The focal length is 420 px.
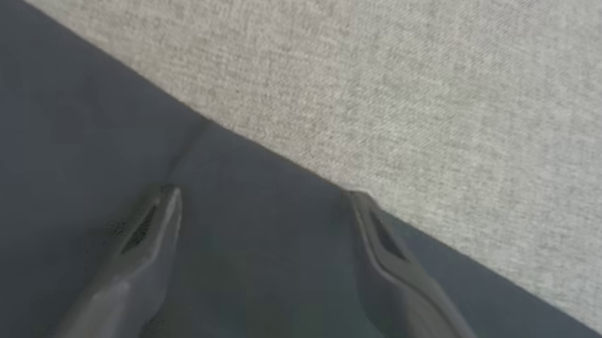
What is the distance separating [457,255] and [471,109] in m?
0.041

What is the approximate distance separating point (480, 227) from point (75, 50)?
4.53 inches

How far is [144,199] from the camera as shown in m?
0.088

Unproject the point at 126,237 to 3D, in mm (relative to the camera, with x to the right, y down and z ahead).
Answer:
(-34, 14, 80)

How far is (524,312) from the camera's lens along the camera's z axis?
0.427 ft

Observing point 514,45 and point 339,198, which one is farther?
point 514,45

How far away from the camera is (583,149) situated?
0.142 m

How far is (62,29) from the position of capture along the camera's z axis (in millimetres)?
83

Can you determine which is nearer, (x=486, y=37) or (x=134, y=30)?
(x=134, y=30)

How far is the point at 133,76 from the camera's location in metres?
0.089

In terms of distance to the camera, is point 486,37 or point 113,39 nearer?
point 113,39

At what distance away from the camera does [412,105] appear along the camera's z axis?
117 mm

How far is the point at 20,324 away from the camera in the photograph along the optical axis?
0.078m

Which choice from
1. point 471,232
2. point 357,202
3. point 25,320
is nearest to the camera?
point 25,320

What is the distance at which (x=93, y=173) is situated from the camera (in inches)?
3.32

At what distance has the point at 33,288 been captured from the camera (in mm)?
79

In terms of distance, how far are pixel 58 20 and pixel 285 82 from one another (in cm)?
5.4

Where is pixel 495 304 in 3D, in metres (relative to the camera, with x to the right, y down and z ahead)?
(0.055, 0.039, 0.126)

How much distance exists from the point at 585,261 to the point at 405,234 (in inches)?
2.70

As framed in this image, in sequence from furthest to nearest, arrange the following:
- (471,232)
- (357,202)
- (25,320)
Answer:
(471,232) > (357,202) > (25,320)

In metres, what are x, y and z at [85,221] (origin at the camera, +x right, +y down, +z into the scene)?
(-0.046, 0.011, 0.084)

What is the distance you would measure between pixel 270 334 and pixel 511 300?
0.242ft
